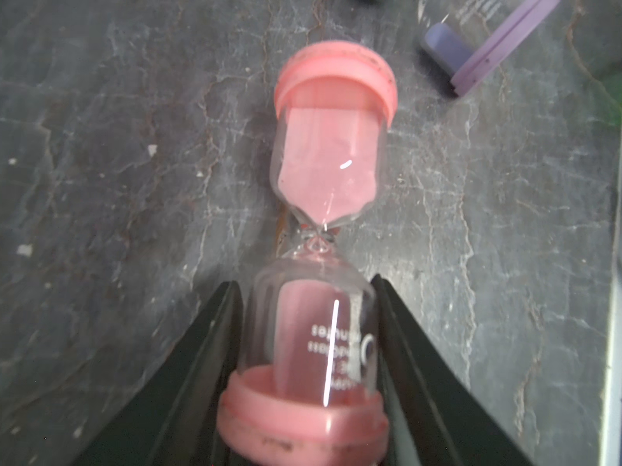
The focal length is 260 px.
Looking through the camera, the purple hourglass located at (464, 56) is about 139 mm away.
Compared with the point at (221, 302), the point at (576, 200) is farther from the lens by 63 mm.
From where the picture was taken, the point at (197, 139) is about 122 mm away.
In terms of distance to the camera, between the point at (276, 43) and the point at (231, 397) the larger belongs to the point at (276, 43).
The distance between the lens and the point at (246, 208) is 119 mm.
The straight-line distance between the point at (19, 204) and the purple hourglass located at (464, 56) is 221 mm.
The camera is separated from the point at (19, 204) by 104 mm.
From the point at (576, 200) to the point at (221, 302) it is 181 mm.
